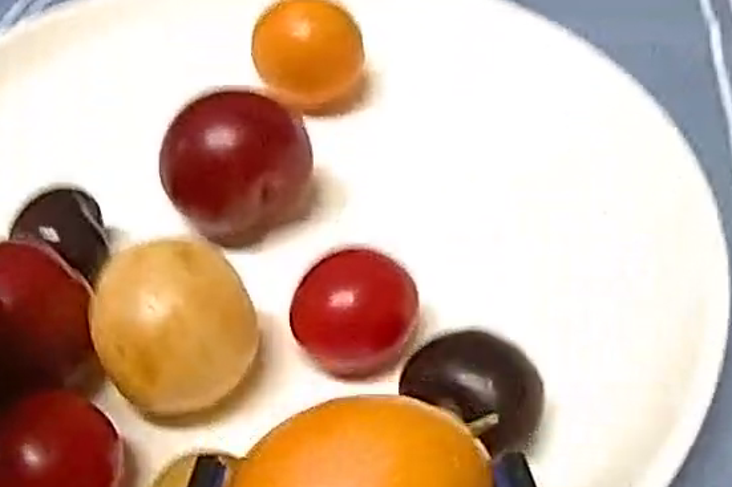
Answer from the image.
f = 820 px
<question>Which direction, right or left, must x grow across the image so that the yellow loquat gets a larger x than the red tomato @ (x=355, y=312)?
A. right
B. left</question>
<answer>B</answer>
<question>With sorted(objs, key=lambda o: -o.x), would the yellow loquat appear after or before a detection at the image's centre column?
A. after
B. before</question>
<answer>A</answer>
